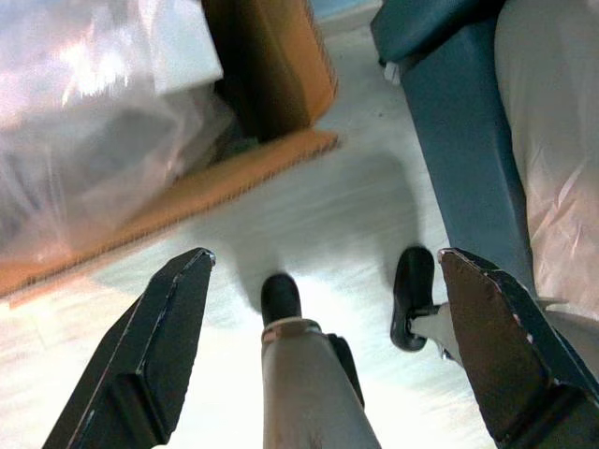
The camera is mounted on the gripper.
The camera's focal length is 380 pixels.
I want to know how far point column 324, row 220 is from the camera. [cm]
66.7 cm
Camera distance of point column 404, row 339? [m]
0.671 m
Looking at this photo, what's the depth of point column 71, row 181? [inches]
10.3 in
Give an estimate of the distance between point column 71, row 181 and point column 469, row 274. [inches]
10.5 in
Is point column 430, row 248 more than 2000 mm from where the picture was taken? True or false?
false
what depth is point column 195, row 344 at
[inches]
3.7 in
